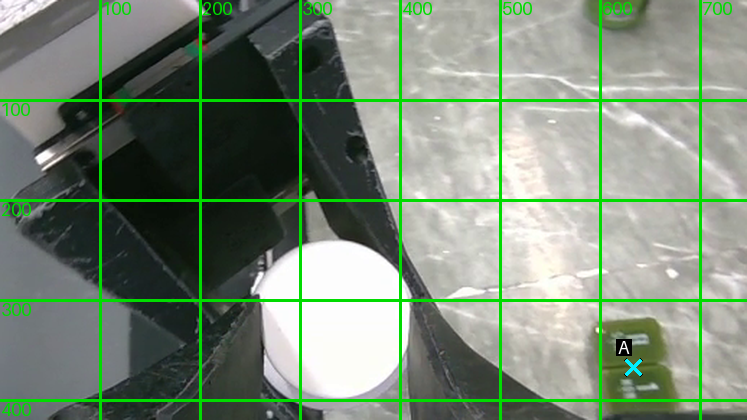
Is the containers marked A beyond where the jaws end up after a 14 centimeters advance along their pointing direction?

no

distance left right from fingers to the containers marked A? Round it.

right 18 centimeters

